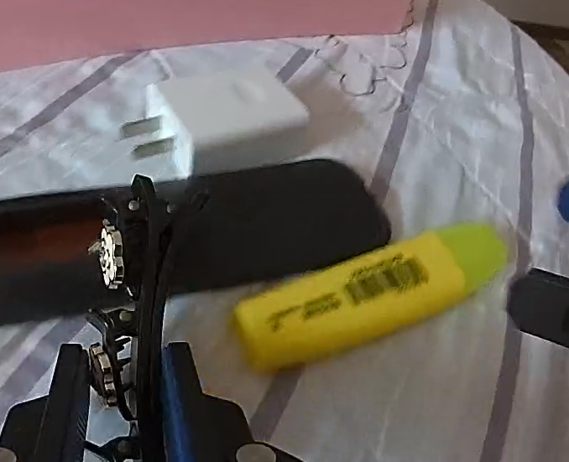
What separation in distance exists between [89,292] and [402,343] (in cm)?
9.3

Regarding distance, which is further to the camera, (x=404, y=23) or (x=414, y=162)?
(x=404, y=23)

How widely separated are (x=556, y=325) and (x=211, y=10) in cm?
19.5

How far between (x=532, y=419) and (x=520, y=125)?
0.537ft

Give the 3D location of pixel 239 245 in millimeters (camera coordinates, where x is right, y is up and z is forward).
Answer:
(-13, -4, 152)

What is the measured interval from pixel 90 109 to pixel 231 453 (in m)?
0.15

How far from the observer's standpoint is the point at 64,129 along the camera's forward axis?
0.18 metres

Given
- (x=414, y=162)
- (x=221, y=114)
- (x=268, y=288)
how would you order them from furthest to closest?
(x=414, y=162), (x=221, y=114), (x=268, y=288)

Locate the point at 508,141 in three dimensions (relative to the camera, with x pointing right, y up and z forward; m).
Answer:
(0.116, 0.043, 0.243)

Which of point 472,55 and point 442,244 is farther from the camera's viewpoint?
point 472,55

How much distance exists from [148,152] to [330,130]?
0.260ft

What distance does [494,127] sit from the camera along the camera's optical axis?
24.8 centimetres

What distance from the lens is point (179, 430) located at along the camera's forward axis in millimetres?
84

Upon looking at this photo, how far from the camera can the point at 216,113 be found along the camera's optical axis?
17.5cm

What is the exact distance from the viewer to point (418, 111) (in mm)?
239

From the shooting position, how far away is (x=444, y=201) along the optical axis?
0.20m

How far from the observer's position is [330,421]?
0.433 ft

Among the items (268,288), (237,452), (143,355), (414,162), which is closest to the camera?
(237,452)

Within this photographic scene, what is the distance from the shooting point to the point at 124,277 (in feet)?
0.41

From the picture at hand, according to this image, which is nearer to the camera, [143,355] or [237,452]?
[237,452]

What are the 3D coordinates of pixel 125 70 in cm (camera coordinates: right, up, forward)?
(-6.7, 7.2, 21.2)

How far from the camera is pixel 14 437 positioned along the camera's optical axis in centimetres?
7.5

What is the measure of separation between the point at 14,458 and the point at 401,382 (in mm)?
109
